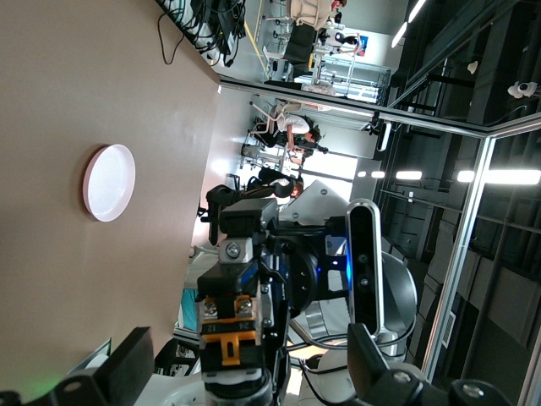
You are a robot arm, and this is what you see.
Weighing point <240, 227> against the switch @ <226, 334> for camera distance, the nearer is the switch @ <226, 334>.
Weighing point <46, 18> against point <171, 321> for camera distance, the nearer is point <46, 18>.
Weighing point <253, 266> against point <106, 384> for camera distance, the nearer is point <106, 384>.
